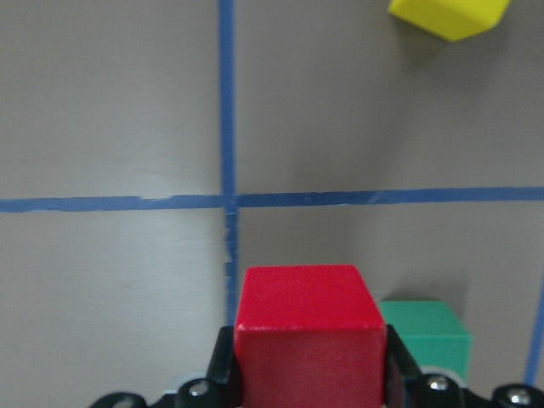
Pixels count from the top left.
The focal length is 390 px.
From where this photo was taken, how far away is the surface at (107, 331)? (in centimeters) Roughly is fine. 31 centimeters
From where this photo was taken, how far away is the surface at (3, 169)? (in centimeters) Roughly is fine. 28 centimeters
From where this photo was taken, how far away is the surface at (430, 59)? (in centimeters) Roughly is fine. 26 centimeters
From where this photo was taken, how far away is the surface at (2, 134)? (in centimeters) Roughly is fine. 27 centimeters
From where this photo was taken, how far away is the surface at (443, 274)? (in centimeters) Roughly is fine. 30 centimeters
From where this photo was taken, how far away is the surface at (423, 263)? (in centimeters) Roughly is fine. 29 centimeters
